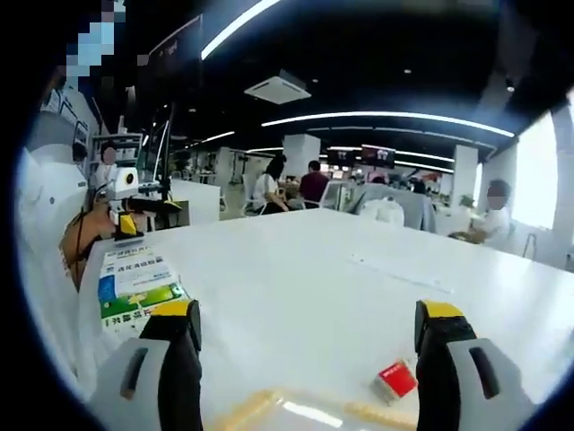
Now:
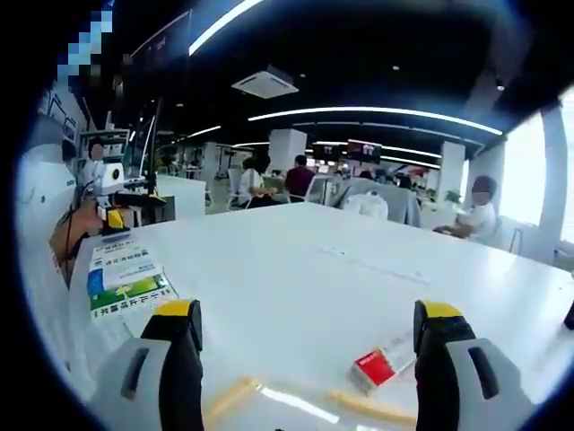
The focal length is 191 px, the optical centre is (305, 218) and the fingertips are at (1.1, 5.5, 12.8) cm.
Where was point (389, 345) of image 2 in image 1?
[412, 355]
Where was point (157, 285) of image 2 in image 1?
[173, 295]
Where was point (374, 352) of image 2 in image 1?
[397, 364]
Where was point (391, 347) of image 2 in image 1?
[413, 358]
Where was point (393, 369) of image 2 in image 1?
[415, 379]
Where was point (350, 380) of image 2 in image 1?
[372, 391]
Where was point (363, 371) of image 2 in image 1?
[387, 382]
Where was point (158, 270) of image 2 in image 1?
[174, 279]
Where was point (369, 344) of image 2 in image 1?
[389, 354]
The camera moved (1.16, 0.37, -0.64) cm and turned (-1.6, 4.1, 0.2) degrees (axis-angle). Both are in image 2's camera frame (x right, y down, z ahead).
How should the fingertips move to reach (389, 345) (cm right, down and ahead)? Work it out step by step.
Same point in image 1: (412, 355)
Lens distortion: too large to triangulate
Depth: about 19.1 cm
Right of the camera: about 10.9 cm
Down from the camera: about 16.5 cm
From the fingertips = (right, down, depth) - fingertips = (10.9, 16.5, 19.1) - (1.1, 5.5, 12.8) = (9.8, 11.0, 6.3) cm
Between the fingers? no
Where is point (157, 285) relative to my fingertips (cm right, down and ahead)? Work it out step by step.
Same point in image 1: (173, 295)
Lens distortion: too large to triangulate
Depth: about 16.3 cm
Right of the camera: about -17.4 cm
Down from the camera: about 7.9 cm
From the fingertips = (right, down, depth) - fingertips = (-17.4, 7.9, 16.3) - (1.1, 5.5, 12.8) = (-18.5, 2.4, 3.5) cm
Between the fingers? no
